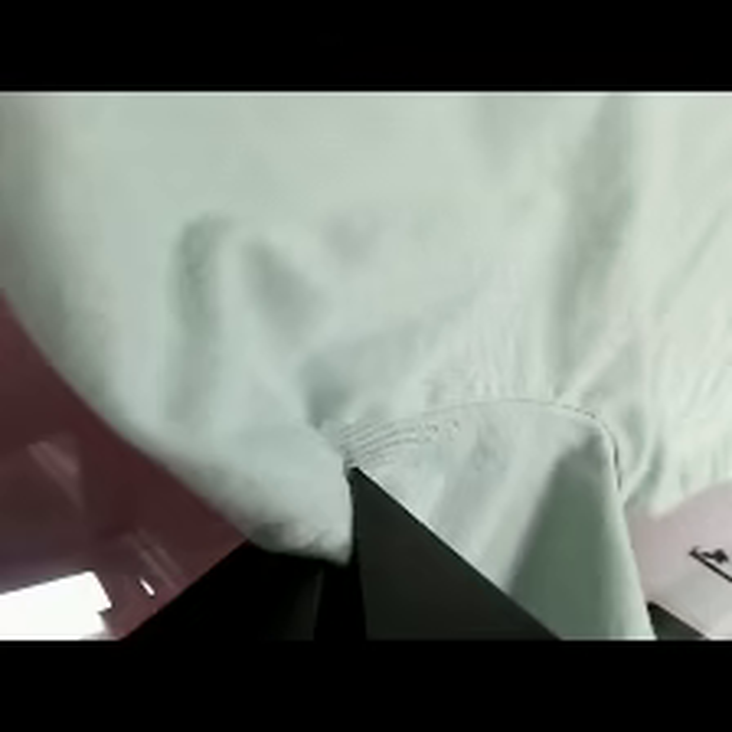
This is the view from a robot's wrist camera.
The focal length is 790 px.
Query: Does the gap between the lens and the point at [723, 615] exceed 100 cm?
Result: No.
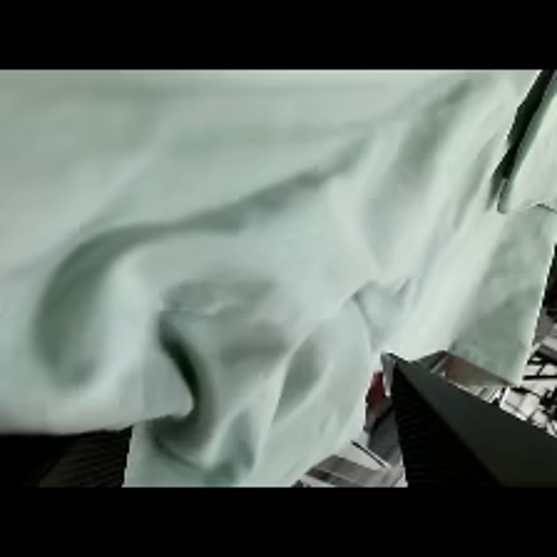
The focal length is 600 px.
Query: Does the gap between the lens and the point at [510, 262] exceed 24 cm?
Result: Yes.
